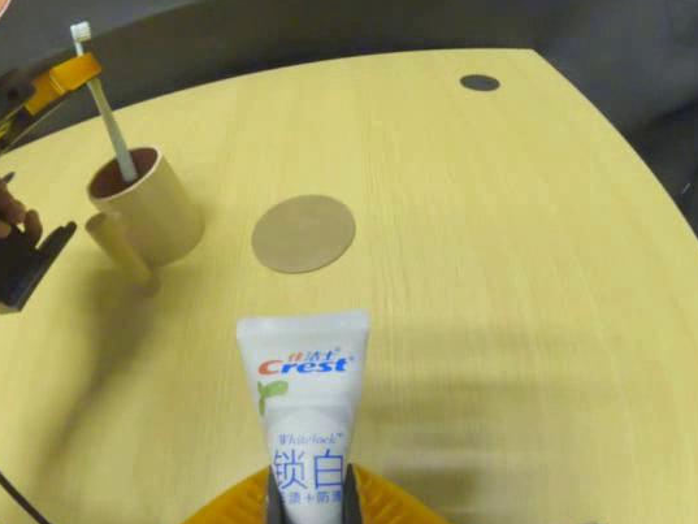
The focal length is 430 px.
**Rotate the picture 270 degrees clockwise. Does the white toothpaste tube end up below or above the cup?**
Above.

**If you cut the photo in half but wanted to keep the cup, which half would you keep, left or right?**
Left.

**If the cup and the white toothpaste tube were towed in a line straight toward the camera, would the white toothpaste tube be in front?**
Yes.

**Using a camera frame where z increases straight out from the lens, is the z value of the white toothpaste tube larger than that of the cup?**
No.

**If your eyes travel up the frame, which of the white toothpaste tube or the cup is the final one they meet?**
The cup.

